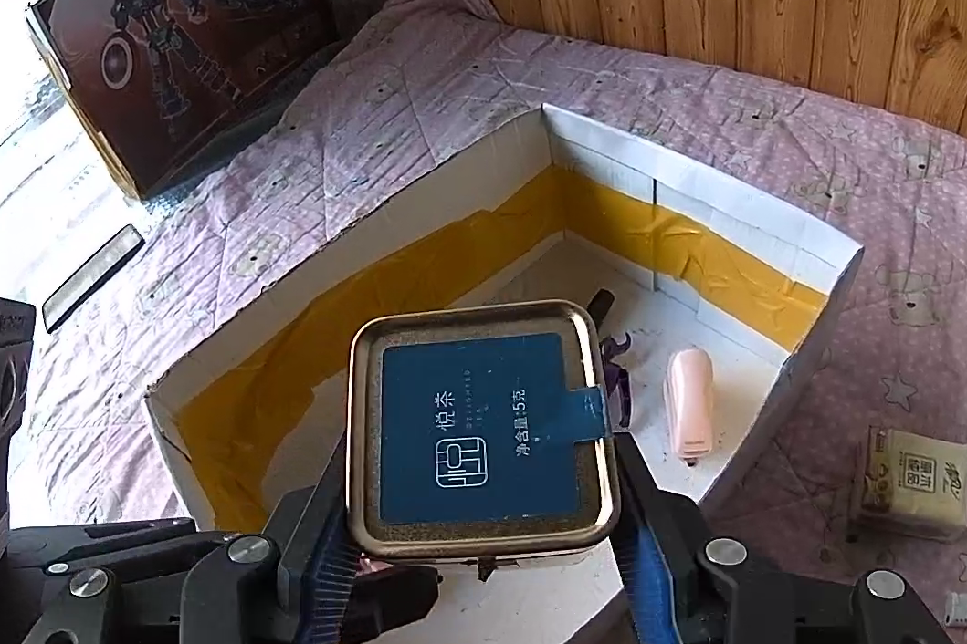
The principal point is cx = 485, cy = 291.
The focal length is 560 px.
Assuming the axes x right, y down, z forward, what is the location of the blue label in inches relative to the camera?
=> (0.0, 0.9, 3.9)
